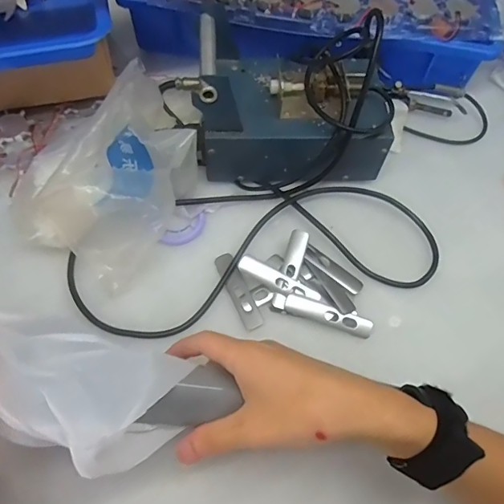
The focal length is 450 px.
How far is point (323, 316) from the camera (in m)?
0.399
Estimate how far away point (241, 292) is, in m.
0.412
